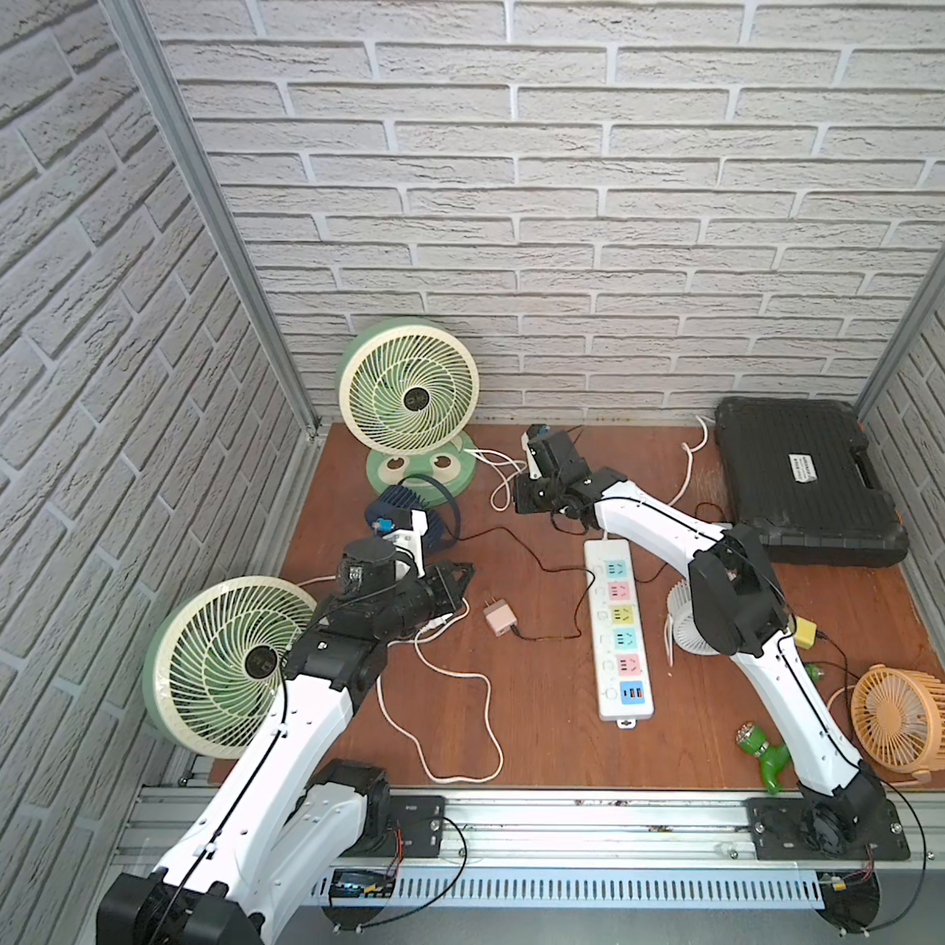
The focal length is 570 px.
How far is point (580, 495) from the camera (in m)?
0.778
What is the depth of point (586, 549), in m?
1.001
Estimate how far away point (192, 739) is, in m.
0.696
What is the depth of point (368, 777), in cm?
66.7
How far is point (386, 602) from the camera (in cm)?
63.1
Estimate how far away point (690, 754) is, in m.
0.819
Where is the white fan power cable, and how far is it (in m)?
(495, 494), 1.107 m
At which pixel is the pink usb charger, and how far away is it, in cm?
(499, 614), 92.7 cm
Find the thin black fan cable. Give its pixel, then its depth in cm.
(483, 533), 101.4 cm
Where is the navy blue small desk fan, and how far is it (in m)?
(394, 504), 0.936 m
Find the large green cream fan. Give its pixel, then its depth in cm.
(213, 662), 72.2 cm
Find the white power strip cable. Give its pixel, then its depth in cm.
(695, 450), 118.2 cm
